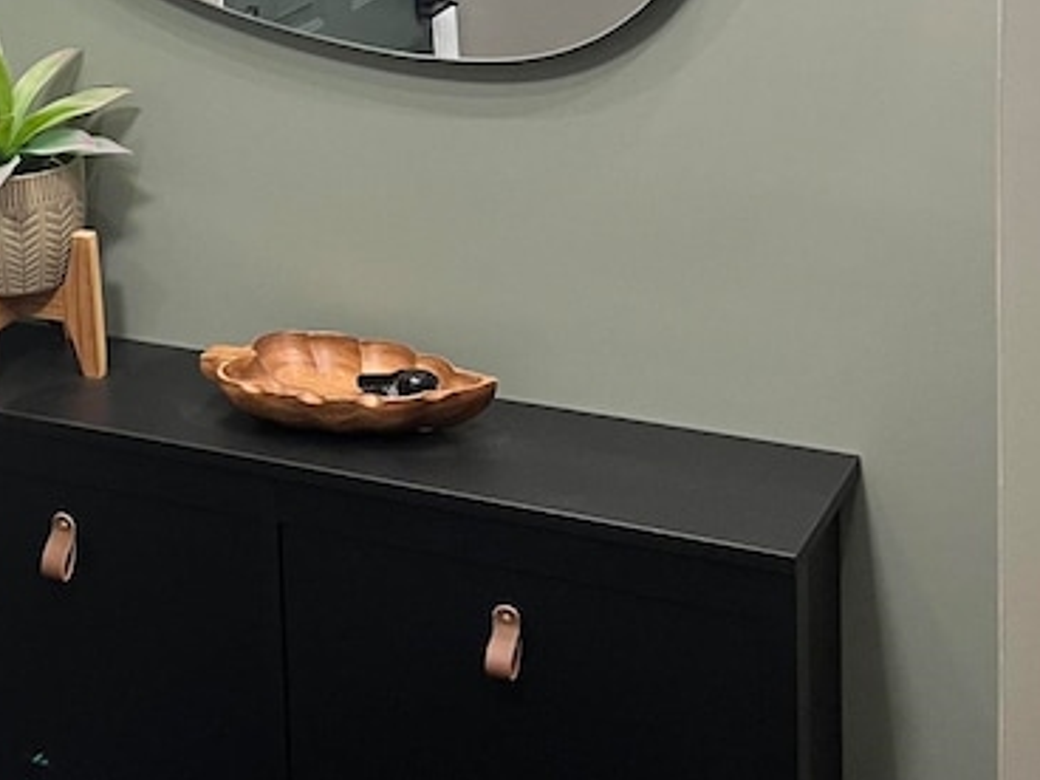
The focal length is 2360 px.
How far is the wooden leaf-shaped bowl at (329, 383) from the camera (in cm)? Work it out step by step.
Edges: (208, 381), (497, 381)
Physical size ≈ 26.4 cm
Apparent size = 497 − 208 = 289 px
Distance from the camera = focal length × physical size ÷ apparent size = 2360 × 26.4 ÷ 289 = 215.6 cm
